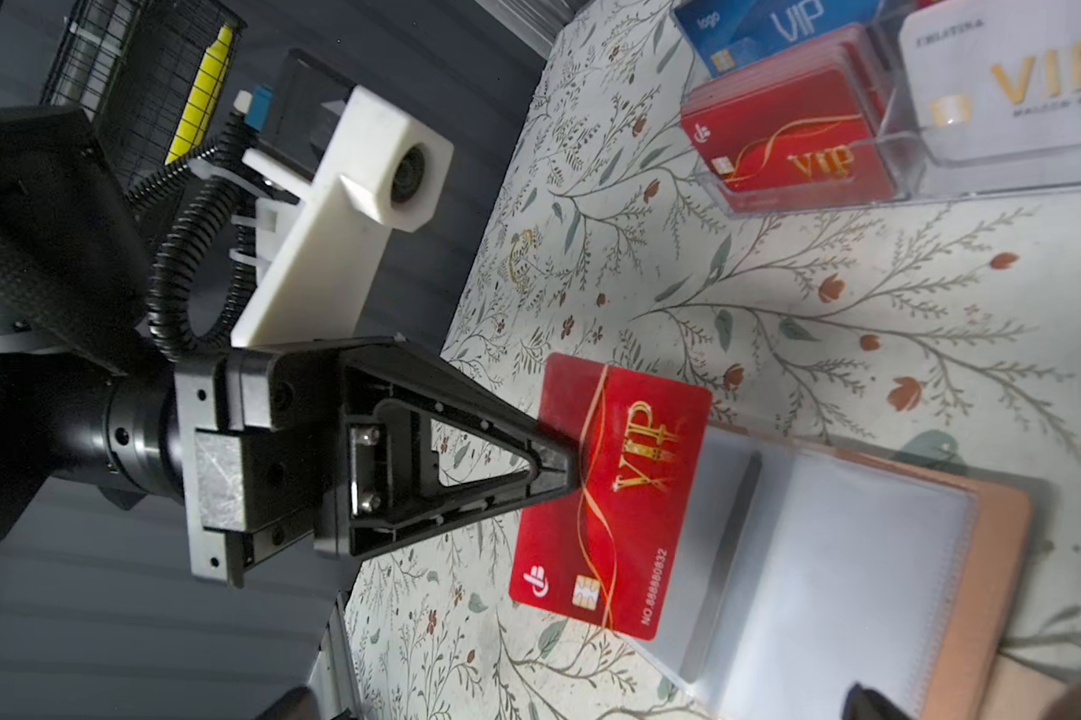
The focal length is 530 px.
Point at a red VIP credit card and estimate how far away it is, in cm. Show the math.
Location: (613, 504)
Endpoints: (574, 617), (632, 371)
Span in the image = sqrt((632 - 574)^2 + (617 - 371)^2) = 253 px
True span ≈ 8.2 cm
Distance = focal length * true span / span in the image = 530 * 8.2 / 253 = 17.2 cm
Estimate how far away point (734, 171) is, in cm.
24.9
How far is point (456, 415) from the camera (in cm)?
17.2
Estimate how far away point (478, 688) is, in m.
0.345
